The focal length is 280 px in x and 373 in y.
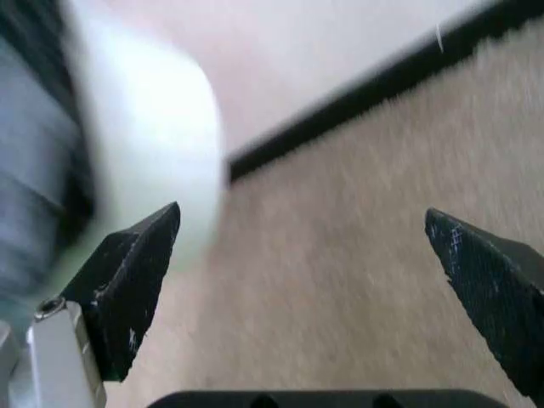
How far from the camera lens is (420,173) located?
35.9 centimetres

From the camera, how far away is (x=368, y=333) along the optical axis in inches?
12.71

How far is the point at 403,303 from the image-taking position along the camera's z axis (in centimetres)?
31.2

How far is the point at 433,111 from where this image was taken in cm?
38.1

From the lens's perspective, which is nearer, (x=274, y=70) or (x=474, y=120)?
(x=474, y=120)

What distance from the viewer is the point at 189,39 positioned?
420mm

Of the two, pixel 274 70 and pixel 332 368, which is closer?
pixel 332 368

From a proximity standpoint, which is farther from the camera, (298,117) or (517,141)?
(298,117)

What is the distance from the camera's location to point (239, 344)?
1.432ft

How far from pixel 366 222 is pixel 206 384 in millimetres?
316

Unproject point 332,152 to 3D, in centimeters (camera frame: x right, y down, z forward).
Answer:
(11.1, -6.9, 47.4)

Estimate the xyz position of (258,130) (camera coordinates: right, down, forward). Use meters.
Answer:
(-0.018, -0.108, 0.523)

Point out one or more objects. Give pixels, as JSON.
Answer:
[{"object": "bin", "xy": [161, 144]}]

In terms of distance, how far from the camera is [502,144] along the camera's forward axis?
0.31 meters

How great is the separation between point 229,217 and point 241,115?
0.17 meters

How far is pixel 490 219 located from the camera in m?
0.29

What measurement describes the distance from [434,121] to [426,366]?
24.1cm

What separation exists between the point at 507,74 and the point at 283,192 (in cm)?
33.7
